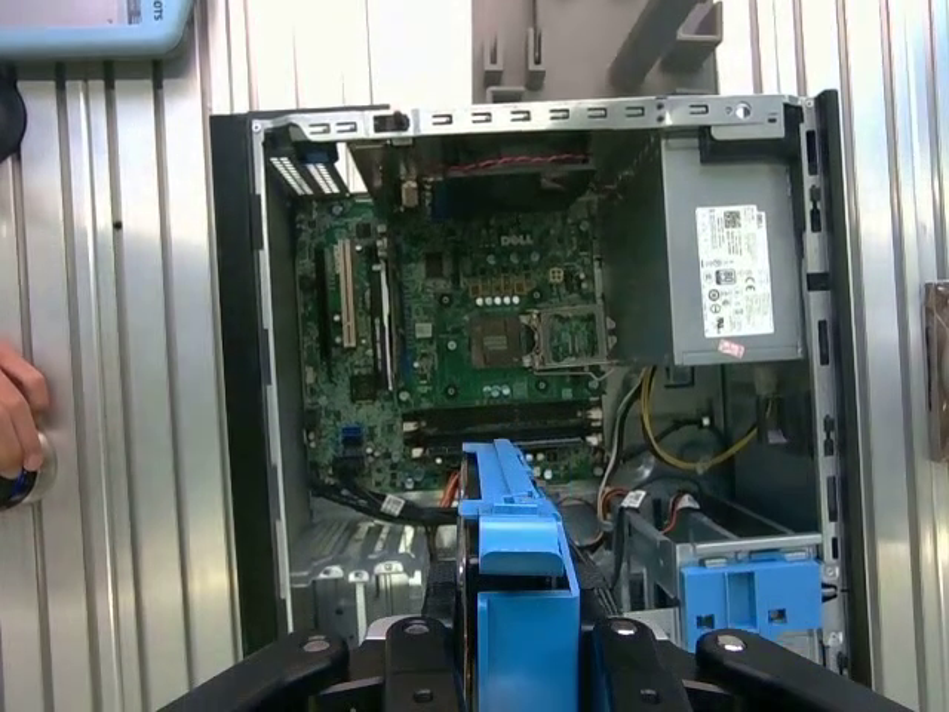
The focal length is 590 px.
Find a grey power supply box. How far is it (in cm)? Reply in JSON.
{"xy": [700, 252], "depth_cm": 35.0}
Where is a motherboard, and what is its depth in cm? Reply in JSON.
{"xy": [450, 333], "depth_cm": 48.5}
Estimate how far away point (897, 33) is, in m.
0.52
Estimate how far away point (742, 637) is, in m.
0.11
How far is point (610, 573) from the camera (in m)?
0.44
